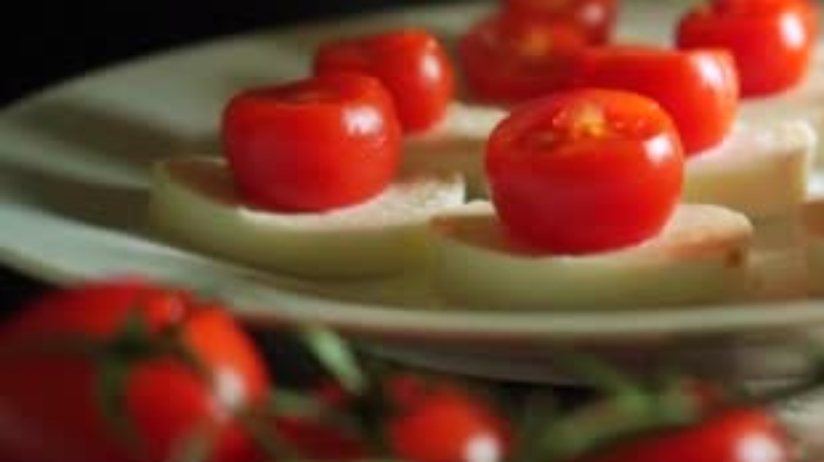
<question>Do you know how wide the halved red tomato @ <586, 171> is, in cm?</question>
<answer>Probably around 2.9 cm.</answer>
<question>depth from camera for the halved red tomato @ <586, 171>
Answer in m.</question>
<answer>Approximately 0.458 m.</answer>
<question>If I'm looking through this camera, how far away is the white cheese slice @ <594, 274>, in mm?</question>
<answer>The camera is 460 mm from the white cheese slice @ <594, 274>.</answer>
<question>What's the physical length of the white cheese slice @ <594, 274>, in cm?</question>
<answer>Roughly 4.6 cm.</answer>
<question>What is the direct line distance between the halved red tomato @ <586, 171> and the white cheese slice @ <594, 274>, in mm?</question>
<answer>Looks like 15 mm.</answer>
